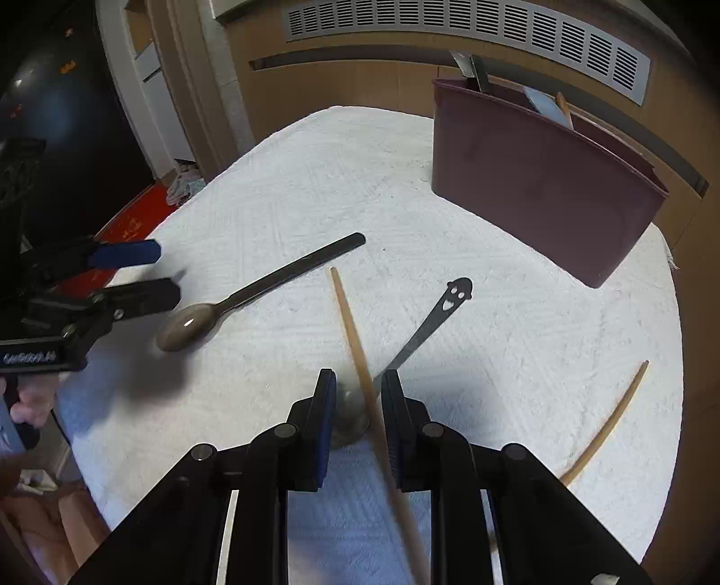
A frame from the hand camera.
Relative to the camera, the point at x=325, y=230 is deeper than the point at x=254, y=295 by 3.5cm.
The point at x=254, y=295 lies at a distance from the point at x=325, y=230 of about 7.2cm.
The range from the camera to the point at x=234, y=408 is 12.7cm.
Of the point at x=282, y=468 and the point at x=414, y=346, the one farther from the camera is the point at x=414, y=346.
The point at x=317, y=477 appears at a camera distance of 6.7cm.
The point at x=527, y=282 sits 15.9cm from the camera.
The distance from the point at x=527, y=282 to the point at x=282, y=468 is 17.3cm.
